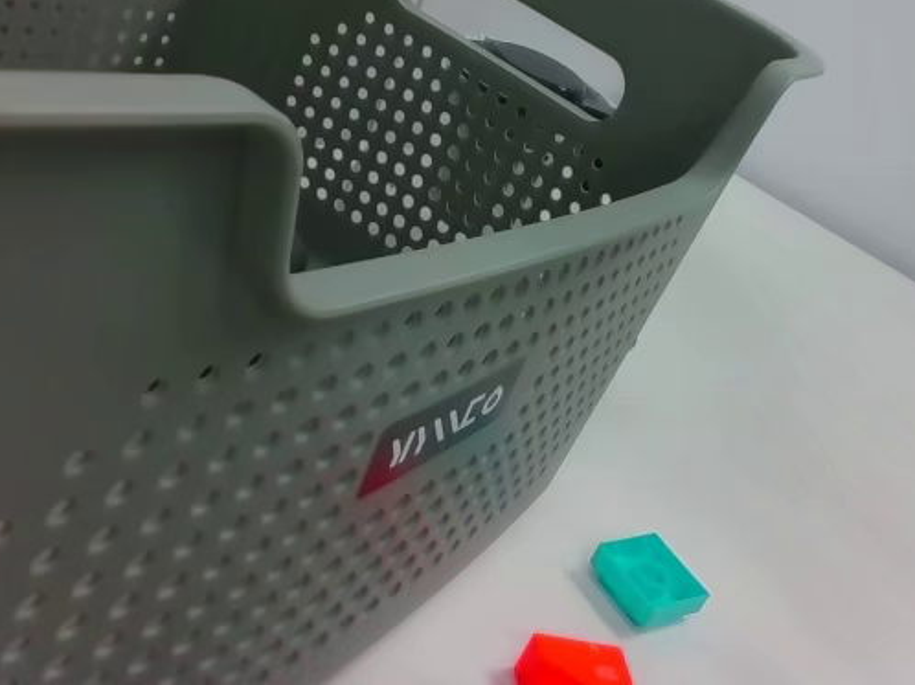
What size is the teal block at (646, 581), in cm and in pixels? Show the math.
Real size ≈ 3.5 cm
Edges: (612, 542), (679, 617)
Apparent size = √((679 - 612)² + (617 - 542)²) = 101 px
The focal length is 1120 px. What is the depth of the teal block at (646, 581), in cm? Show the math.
Depth = focal length × real size / apparent size = 1120 × 3.5 / 101 = 38.8 cm
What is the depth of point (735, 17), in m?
0.392
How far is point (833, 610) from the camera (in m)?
0.454
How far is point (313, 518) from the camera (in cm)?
23.7
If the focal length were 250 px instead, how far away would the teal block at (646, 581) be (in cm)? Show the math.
Depth = focal length × real size / apparent size = 250 × 3.5 / 101 = 8.7 cm
